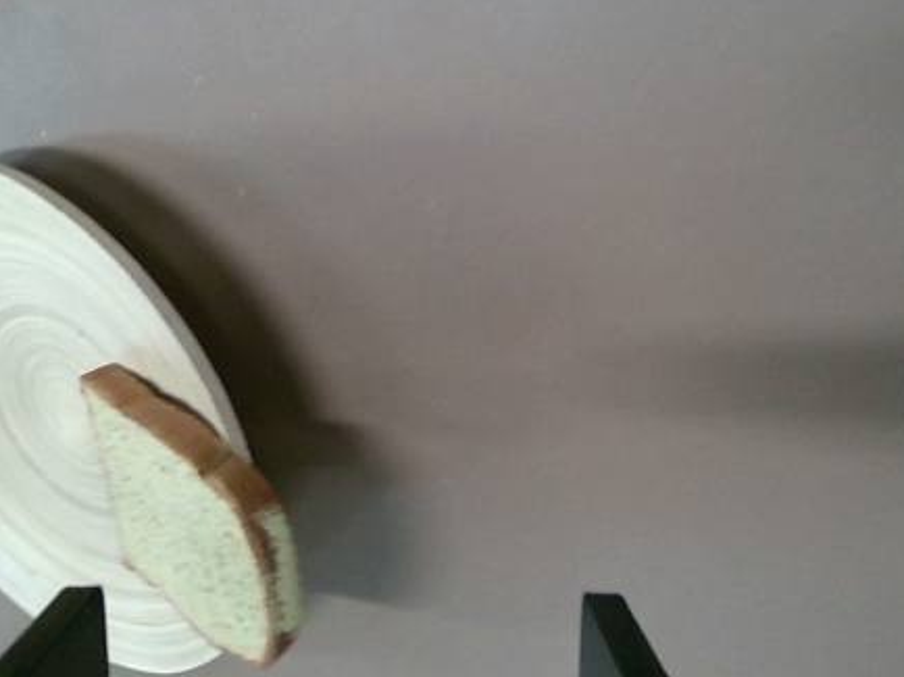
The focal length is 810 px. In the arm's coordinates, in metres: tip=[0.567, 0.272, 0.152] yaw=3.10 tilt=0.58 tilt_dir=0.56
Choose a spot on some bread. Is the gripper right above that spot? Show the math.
Bread: pixel (205, 532)
Spot straight below the gripper: (571, 325)
Error right in the image ≈ -0.131 m
Error up in the image ≈ -0.099 m
Image right, in the arm's axes = (cos(yaw), sin(yaw)) = (cos(3.10), sin(3.10)) = (-0.999, 0.042)
Image up, in the arm's axes = (-sin(yaw), cos(yaw)) = (-0.042, -0.999)
Move = error right · image right + error up · image up = -0.131 · (-0.999, 0.042) + (-0.099) · (-0.042, -0.999) = (0.135, 0.093) m
Target = tip + move = (0.567, 0.272) + (0.135, 0.093) = (0.702, 0.365) m
Distance to move = √(0.135² + 0.093²) = 0.164 m
Lined up (within 0.02 m)? 0.164 ≥ 0.02, so no
